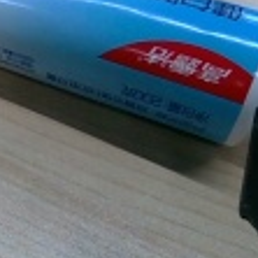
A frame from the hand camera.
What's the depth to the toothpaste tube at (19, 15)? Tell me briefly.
Maybe 5.5 inches.
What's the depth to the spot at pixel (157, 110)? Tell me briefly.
Maybe 5.8 inches.
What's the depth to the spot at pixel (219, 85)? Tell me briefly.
Maybe 5.4 inches.
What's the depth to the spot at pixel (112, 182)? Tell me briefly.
Maybe 5.8 inches.
